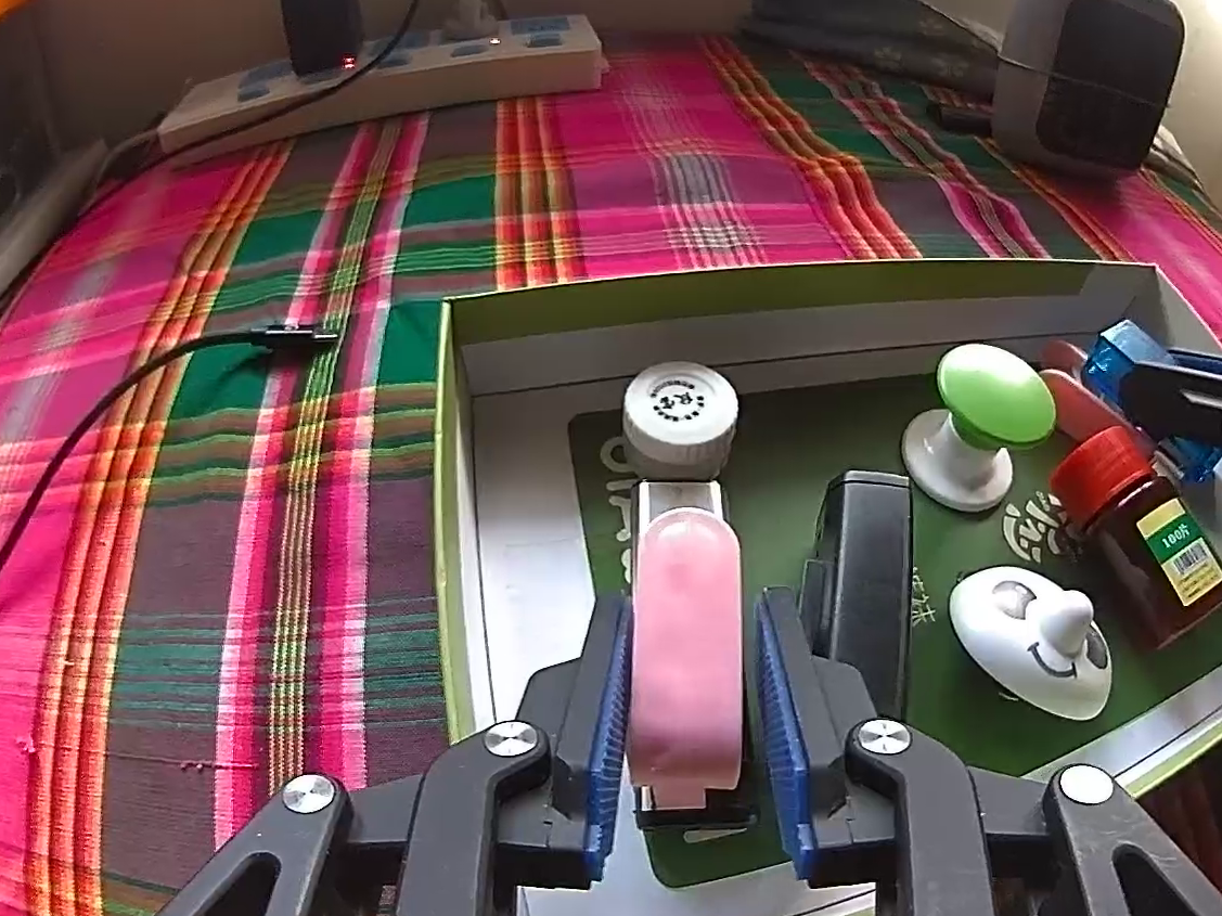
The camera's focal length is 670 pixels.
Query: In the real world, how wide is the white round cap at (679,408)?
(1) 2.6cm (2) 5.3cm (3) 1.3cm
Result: 1
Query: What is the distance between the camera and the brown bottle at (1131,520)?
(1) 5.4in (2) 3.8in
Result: 1
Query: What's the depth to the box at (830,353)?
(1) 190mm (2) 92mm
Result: 1
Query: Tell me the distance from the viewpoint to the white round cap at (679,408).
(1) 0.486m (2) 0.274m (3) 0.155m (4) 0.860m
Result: 3
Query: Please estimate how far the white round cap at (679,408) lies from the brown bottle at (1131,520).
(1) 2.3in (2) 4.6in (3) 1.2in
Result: 2
